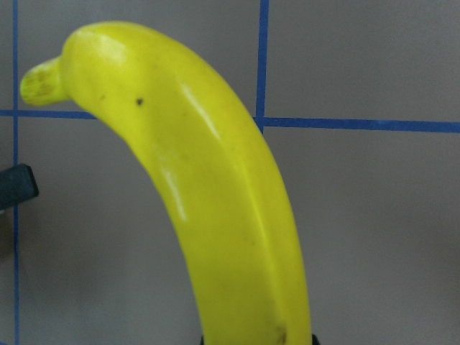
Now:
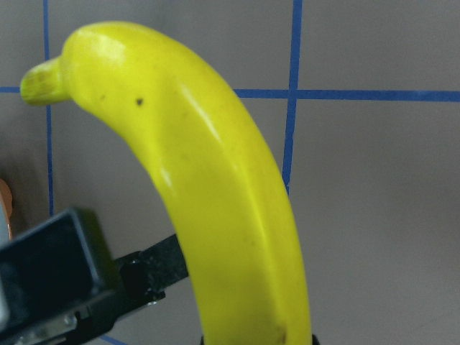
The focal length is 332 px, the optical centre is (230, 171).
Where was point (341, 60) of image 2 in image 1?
[305, 89]
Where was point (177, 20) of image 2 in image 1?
hidden
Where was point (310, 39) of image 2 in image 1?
[275, 68]
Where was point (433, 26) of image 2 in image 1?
[391, 59]
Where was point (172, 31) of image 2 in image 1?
hidden
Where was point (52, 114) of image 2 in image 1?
[20, 138]
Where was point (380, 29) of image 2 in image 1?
[342, 61]
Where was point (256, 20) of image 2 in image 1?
[224, 49]
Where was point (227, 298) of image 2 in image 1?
moved
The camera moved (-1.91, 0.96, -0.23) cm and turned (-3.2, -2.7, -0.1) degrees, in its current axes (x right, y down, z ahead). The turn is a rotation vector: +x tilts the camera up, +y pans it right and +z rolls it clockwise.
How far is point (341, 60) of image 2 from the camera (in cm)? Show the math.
Match in image 1: (305, 89)
Lens distortion: small
With the camera's turn undone = (305, 89) rotated by (3.2, 2.7, 0.1) degrees = (323, 68)
Parallax in x = 323 - 341 = -18 px
Pixels from centre = 323 - 230 = 93 px
Depth = (focal length * move right - pixels from centre * move ahead) / parallax = (332 * (-1.91) - 93 * (-0.23)) / (-18) = (-634.12 - (-21.39)) / (-18) = -612.73 / (-18) = 34.0 cm
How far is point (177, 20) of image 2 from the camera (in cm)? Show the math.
Match in image 1: hidden, so can't triangulate
Estimated depth ≈ 42.2 cm
